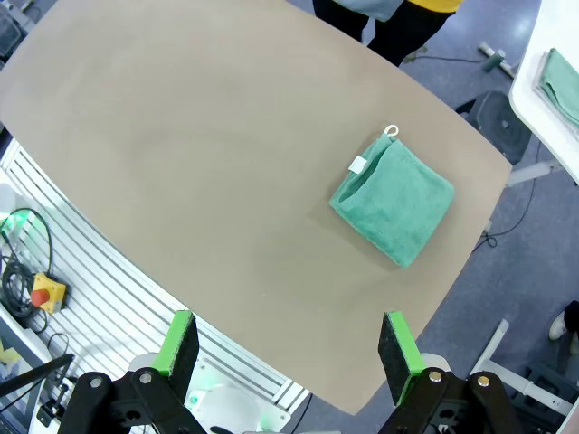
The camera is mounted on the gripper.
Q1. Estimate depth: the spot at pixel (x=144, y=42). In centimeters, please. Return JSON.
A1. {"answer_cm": 57.3}

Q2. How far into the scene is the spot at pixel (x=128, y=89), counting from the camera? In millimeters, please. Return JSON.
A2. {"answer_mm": 564}

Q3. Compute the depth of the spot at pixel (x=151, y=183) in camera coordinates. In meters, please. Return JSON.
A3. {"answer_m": 0.551}

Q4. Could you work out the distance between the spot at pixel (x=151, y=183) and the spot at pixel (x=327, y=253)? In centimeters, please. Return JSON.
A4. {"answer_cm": 33.7}

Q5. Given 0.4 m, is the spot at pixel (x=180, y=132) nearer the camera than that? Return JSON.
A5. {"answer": false}

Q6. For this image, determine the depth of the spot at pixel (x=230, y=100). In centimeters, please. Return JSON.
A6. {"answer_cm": 56.7}

